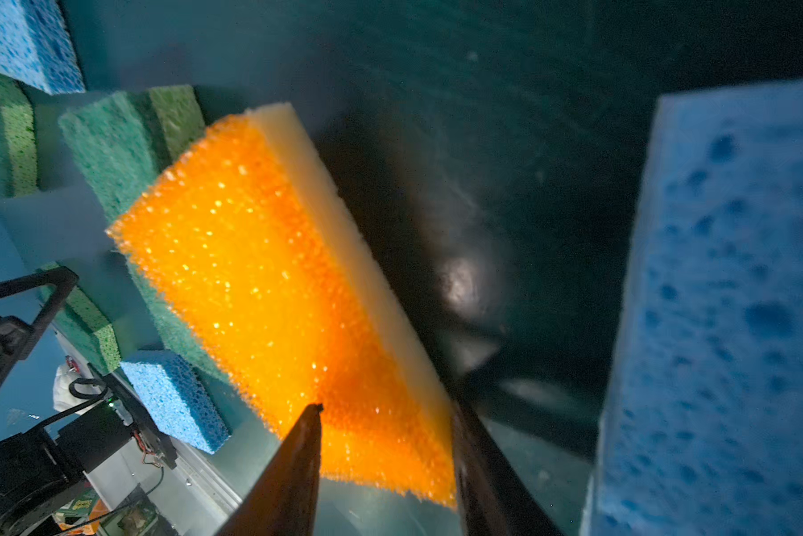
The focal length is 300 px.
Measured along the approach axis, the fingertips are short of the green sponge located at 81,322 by 17.4 cm.
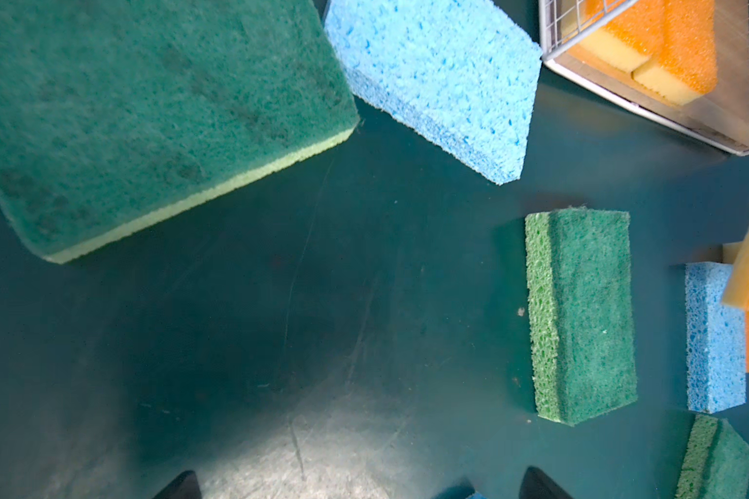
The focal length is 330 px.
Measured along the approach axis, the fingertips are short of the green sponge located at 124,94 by 4.6 cm.
